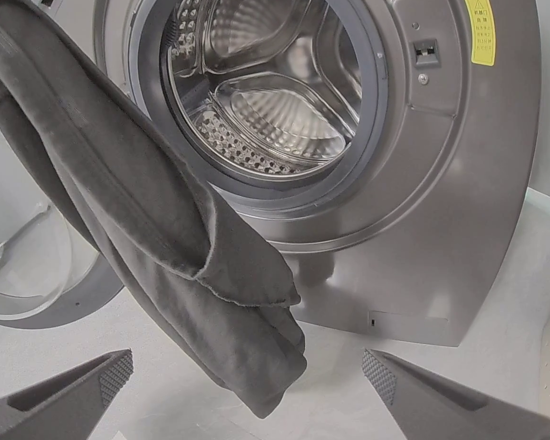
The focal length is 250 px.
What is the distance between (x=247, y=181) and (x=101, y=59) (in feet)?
0.978

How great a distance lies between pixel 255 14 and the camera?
1.369 feet

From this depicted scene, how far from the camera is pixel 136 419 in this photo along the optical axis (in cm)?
39.9

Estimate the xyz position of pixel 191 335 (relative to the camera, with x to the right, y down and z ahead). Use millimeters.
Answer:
(-70, 99, 192)

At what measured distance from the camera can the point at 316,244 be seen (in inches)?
13.59

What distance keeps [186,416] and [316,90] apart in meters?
0.725

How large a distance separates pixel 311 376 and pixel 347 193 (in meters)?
0.359

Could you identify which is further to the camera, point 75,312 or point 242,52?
point 242,52

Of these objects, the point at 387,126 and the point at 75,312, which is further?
the point at 75,312

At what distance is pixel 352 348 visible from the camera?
17.63 inches

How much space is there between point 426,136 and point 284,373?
0.267 metres

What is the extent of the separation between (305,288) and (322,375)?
0.179 meters

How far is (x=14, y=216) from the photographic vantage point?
0.255m

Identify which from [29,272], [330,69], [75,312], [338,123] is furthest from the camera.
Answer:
[338,123]

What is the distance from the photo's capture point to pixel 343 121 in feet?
1.645

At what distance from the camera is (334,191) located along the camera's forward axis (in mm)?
281

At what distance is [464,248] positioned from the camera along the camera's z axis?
0.816ft

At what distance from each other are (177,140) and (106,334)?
682 millimetres

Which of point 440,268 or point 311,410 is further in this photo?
point 311,410

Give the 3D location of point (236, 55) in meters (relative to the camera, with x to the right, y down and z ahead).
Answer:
(-0.077, -0.372, 0.494)

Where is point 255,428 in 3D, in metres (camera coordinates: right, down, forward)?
(-0.024, 0.378, 0.362)

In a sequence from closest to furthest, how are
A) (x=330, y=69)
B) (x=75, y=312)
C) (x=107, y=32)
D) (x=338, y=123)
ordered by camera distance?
(x=107, y=32), (x=75, y=312), (x=330, y=69), (x=338, y=123)

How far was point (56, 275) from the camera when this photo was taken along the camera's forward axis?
12.75 inches
